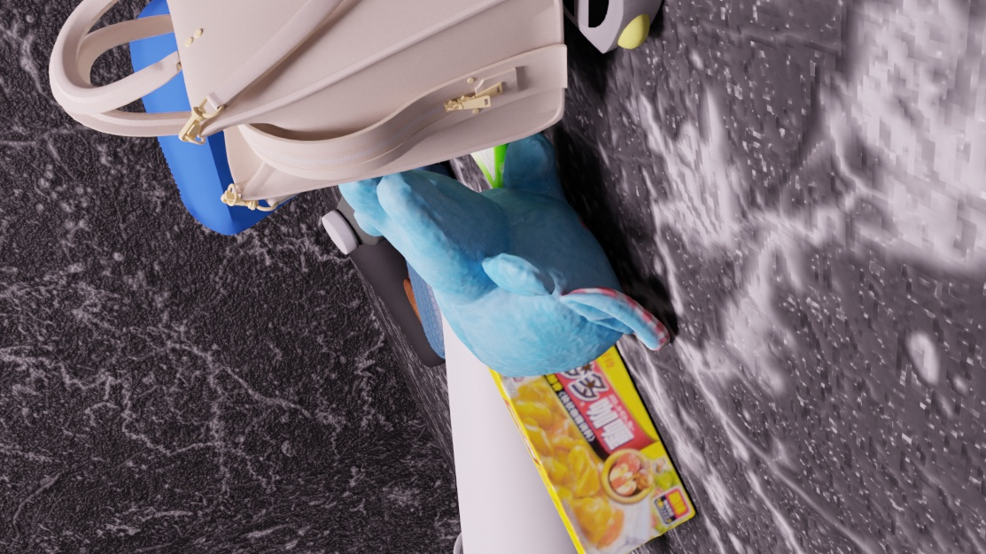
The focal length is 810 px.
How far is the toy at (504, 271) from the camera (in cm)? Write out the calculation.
Endpoints: (340, 186), (668, 339)
True size ≈ 19.0 cm
Apparent size = √((668 - 340)² + (339 - 186)²) = 362 px
Distance = focal length · true size / apparent size = 810 · 19.0 / 362 = 42.5 cm
